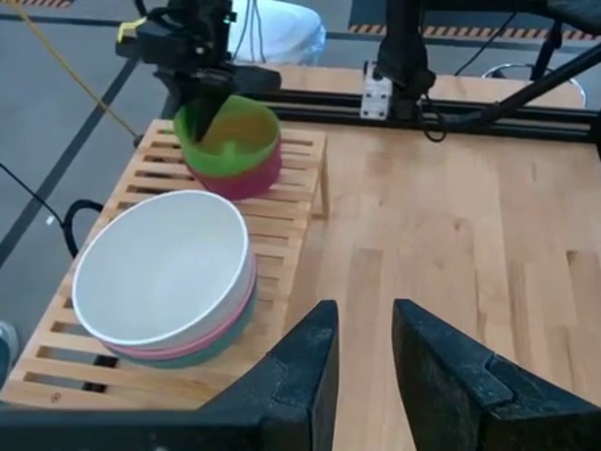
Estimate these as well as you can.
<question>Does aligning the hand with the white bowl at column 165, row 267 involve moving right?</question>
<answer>no</answer>
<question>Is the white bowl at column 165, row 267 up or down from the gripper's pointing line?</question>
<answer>down</answer>
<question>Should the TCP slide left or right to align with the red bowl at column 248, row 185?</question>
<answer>left</answer>
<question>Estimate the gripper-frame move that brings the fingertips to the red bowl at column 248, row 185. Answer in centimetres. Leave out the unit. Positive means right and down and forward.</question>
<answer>-10.4, 5.0, 38.6</answer>
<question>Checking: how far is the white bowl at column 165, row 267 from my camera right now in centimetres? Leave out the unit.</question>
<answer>40.7</answer>
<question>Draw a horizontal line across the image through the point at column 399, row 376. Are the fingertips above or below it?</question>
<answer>above</answer>
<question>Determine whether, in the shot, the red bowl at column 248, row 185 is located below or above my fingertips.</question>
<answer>above</answer>
